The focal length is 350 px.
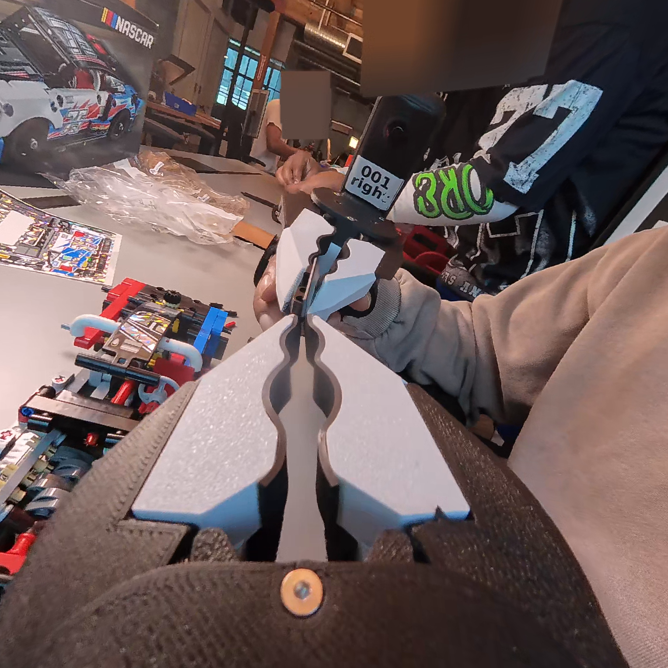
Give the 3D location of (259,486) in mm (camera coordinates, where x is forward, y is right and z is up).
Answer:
(66, -15, -30)

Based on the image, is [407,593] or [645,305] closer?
[407,593]

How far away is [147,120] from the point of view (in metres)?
0.850

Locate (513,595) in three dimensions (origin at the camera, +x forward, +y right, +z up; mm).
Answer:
(54, 27, -40)

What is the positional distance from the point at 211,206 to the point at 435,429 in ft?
2.075

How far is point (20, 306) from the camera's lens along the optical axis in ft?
0.876

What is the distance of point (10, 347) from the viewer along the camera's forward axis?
0.228 meters

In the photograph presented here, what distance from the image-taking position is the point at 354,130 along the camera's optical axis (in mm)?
5110

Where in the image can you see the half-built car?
[103, 390]

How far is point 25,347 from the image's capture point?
0.766 feet

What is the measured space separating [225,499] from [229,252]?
0.591 meters

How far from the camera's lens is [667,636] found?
0.552 ft

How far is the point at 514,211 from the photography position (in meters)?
0.649

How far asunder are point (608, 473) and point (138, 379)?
28.9 centimetres

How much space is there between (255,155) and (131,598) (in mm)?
3039

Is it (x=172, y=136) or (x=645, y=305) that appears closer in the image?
(x=645, y=305)

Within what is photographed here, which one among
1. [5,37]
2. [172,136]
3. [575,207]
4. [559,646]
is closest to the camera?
[559,646]

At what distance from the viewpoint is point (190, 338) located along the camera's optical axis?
263 mm
